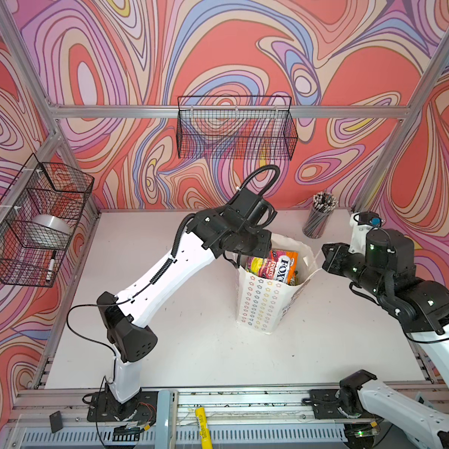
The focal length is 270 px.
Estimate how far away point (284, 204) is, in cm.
128.2
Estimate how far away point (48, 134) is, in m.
0.934
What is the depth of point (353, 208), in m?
1.278
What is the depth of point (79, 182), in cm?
88.8
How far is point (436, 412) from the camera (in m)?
0.509
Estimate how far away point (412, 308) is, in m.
0.427
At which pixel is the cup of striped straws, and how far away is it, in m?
(324, 203), 1.015 m
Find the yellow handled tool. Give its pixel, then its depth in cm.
(200, 412), 72.2 cm
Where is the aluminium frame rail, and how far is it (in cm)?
(183, 111), 90.2 cm
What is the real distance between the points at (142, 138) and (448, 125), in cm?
97.2
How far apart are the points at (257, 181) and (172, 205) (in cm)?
39.5
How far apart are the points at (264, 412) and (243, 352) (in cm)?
16.7
